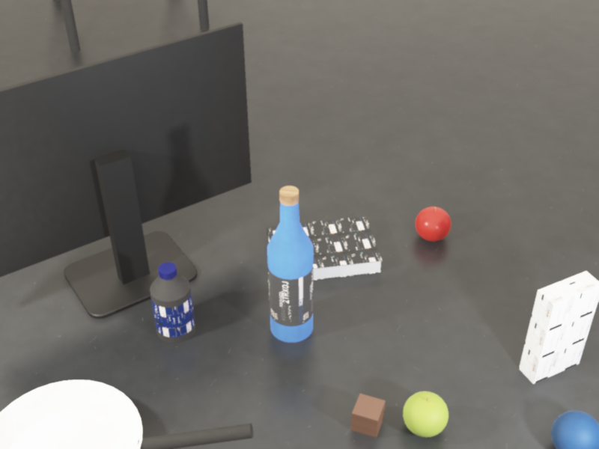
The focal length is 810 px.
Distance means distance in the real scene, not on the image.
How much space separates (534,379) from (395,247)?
15.89 inches

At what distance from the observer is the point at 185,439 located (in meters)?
1.20

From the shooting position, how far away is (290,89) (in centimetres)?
212.9

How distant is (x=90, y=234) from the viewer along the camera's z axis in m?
1.46

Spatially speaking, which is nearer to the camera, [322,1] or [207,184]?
[207,184]

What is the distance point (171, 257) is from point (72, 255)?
0.660 feet

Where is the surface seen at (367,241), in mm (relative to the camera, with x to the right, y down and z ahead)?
(133, 33, 1595)

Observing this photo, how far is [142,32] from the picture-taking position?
240.1 cm

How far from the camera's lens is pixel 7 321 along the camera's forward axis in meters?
1.48

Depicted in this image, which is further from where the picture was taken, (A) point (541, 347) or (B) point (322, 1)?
(B) point (322, 1)

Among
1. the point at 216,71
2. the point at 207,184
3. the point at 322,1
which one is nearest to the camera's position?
the point at 216,71

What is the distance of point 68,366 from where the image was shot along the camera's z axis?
1.39m

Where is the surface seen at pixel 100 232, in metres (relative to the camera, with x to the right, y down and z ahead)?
(-0.359, 0.014, 1.472)

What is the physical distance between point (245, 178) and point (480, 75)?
2.892 feet

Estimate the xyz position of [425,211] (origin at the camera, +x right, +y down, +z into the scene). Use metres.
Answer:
(0.251, -0.026, 1.619)

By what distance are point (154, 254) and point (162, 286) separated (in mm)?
246

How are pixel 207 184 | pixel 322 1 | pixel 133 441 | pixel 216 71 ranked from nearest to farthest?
pixel 133 441, pixel 216 71, pixel 207 184, pixel 322 1

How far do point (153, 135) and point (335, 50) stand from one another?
100.4 centimetres

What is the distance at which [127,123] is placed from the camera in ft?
4.53

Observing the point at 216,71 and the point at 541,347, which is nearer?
the point at 541,347

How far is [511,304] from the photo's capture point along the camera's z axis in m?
1.50

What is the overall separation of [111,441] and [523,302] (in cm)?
77.0

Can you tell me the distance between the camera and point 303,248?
4.314ft
